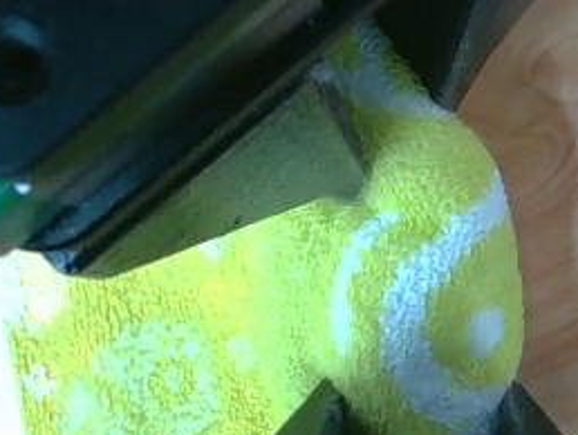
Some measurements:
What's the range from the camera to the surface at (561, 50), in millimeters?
Somewhere near 132 mm.

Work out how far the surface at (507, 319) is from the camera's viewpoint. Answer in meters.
Roughly 0.123 m from the viewpoint.

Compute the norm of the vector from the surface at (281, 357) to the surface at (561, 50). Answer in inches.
About 2.7 in, straight-line.

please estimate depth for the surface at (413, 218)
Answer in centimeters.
Roughly 11.7 cm from the viewpoint.

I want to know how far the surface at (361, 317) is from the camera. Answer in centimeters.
Approximately 12.1 cm.

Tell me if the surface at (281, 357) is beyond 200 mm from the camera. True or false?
False

